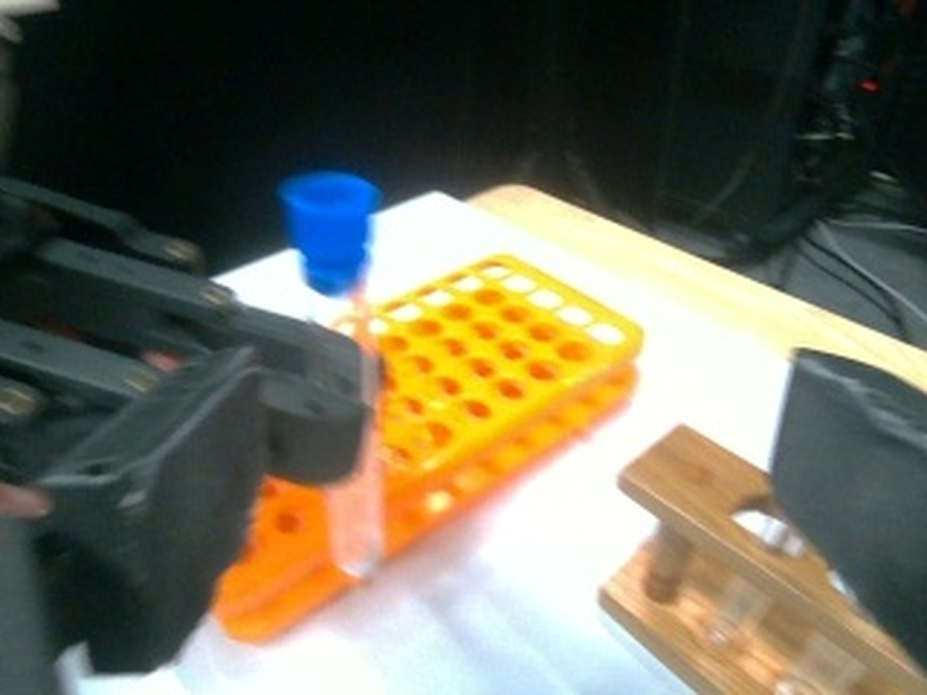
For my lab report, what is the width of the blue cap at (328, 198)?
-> 1.4 cm
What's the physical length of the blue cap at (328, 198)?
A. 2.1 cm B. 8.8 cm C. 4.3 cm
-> A
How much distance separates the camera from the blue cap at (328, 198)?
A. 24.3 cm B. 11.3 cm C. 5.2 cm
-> B
